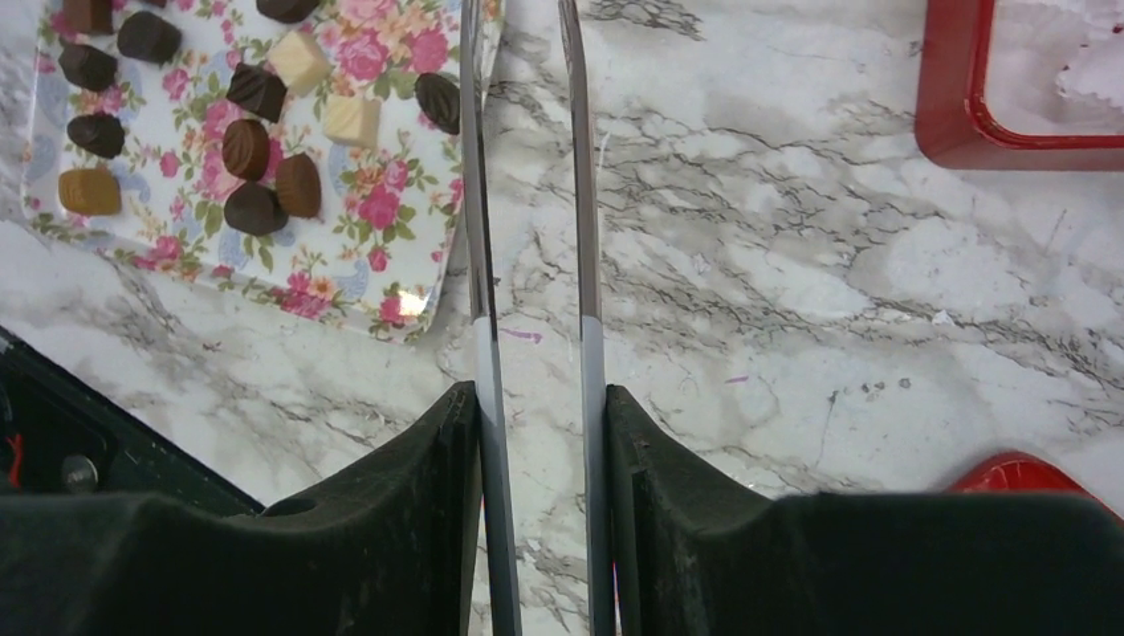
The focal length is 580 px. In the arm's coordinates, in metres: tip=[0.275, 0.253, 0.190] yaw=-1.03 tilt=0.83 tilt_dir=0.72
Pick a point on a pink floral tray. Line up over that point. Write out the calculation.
Pink floral tray: at (349, 268)
Going straight down, the gripper lands at: (617, 337)
Offset right in the picture ~ -0.161 m
Offset up in the picture ~ 0.039 m
Picture right, in the arm's axes = (cos(yaw), sin(yaw)) = (cos(-1.03), sin(-1.03)) = (0.515, -0.857)
Picture up, in the arm's axes = (-sin(yaw), cos(yaw)) = (0.857, 0.515)
Move = offset right * picture right + offset up * picture up = -0.161 * (0.515, -0.857) + 0.039 * (0.857, 0.515) = (-0.049, 0.158) m
New position = tip + move = (0.275, 0.253) + (-0.049, 0.158) = (0.226, 0.411) m
Length of the move = sqrt((-0.049)**2 + 0.158**2) = 0.165 m
Already lined up (within 0.02 m)? 0.165 >= 0.02, so no
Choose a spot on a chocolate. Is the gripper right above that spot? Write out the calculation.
Chocolate: at (88, 65)
Going straight down, the gripper lands at: (617, 337)
Offset right in the picture ~ -0.321 m
Offset up in the picture ~ 0.165 m
Picture right, in the arm's axes = (cos(yaw), sin(yaw)) = (cos(-1.03), sin(-1.03)) = (0.515, -0.857)
Picture up, in the arm's axes = (-sin(yaw), cos(yaw)) = (0.857, 0.515)
Move = offset right * picture right + offset up * picture up = -0.321 * (0.515, -0.857) + 0.165 * (0.857, 0.515) = (-0.024, 0.360) m
New position = tip + move = (0.275, 0.253) + (-0.024, 0.360) = (0.251, 0.613) m
Length of the move = sqrt((-0.024)**2 + 0.360**2) = 0.361 m
Lined up (within 0.02 m)? 0.361 >= 0.02, so no
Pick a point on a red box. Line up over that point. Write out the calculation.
Red box: at (965, 139)
Going straight down, the gripper lands at: (617, 337)
Offset right in the picture ~ 0.154 m
Offset up in the picture ~ 0.089 m
Picture right, in the arm's axes = (cos(yaw), sin(yaw)) = (cos(-1.03), sin(-1.03)) = (0.515, -0.857)
Picture up, in the arm's axes = (-sin(yaw), cos(yaw)) = (0.857, 0.515)
Move = offset right * picture right + offset up * picture up = 0.154 * (0.515, -0.857) + 0.089 * (0.857, 0.515) = (0.156, -0.086) m
New position = tip + move = (0.275, 0.253) + (0.156, -0.086) = (0.431, 0.167) m
Length of the move = sqrt(0.156**2 + (-0.086)**2) = 0.178 m
Already lined up (within 0.02 m)? 0.178 >= 0.02, so no
